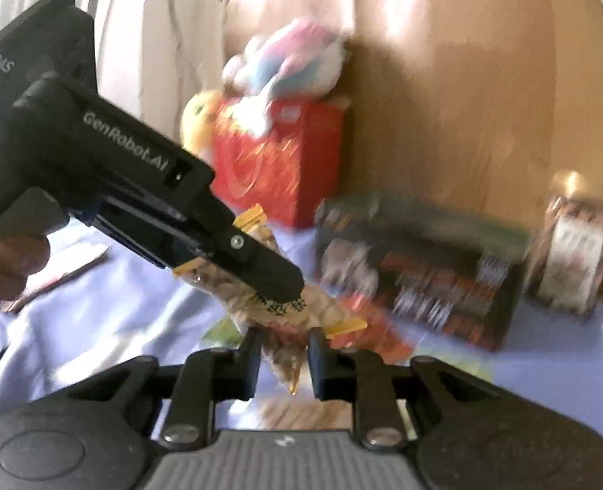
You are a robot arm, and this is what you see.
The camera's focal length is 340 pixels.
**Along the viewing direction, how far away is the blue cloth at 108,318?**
About 0.265 metres from the camera.

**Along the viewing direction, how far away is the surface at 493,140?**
About 0.407 metres from the camera.

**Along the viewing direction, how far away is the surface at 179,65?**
About 0.751 metres from the camera.

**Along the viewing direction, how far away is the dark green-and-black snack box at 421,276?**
About 0.272 metres from the camera.

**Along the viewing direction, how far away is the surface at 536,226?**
About 0.397 metres from the camera.

